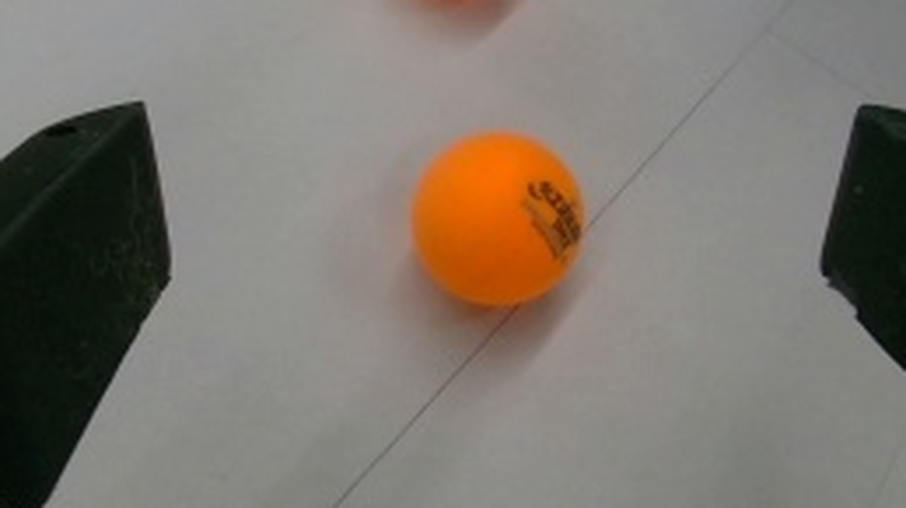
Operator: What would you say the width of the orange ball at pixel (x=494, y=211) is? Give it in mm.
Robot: Around 37 millimetres across.
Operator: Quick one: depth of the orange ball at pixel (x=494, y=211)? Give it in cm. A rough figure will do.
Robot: The camera is 16 centimetres from the orange ball at pixel (x=494, y=211).
